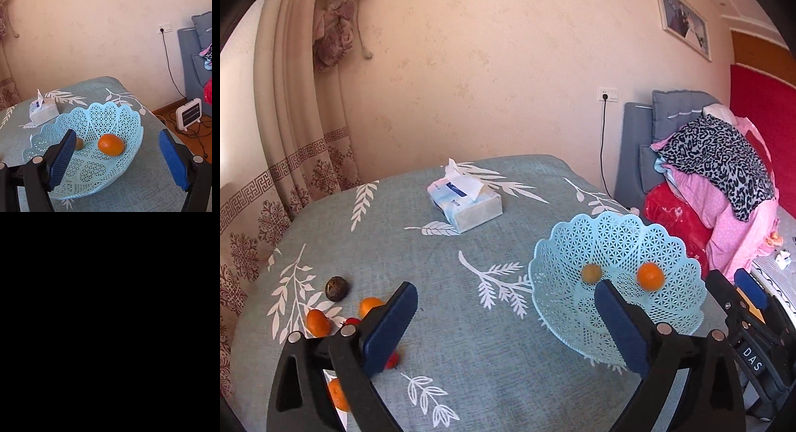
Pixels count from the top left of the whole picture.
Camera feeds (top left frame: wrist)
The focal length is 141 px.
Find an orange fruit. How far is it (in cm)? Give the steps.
Position in the image: (111, 144)
Endpoints: (99, 138), (123, 151)
Span in the image = √((123 − 99)² + (151 − 138)²) = 27 px
True span ≈ 4.2 cm
Distance = focal length × true span / span in the image = 141 × 4.2 / 27 = 21.9 cm
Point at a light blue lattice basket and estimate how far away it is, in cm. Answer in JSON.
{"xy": [118, 114], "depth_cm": 26.2}
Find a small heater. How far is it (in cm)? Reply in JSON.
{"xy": [189, 113], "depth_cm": 116.6}
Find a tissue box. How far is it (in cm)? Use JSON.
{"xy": [42, 111], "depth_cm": 38.5}
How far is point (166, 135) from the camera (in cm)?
10.1
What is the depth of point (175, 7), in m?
1.20
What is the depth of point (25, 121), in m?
0.44
